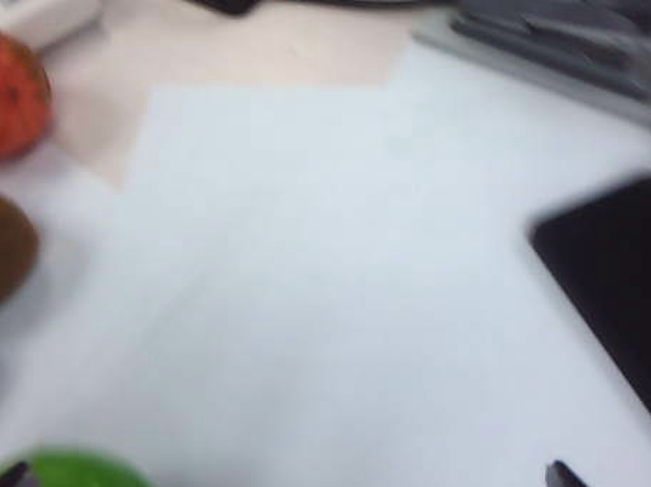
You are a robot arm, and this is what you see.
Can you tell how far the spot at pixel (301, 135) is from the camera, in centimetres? It's roughly 39.1cm from the lens.
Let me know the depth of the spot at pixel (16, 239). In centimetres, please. Maybe 32.9cm.
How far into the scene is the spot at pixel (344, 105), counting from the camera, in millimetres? 400mm, roughly.
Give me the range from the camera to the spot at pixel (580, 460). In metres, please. 0.291m, roughly.
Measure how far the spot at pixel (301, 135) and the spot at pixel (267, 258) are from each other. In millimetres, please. Estimated: 85mm.
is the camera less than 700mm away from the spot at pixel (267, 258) yep
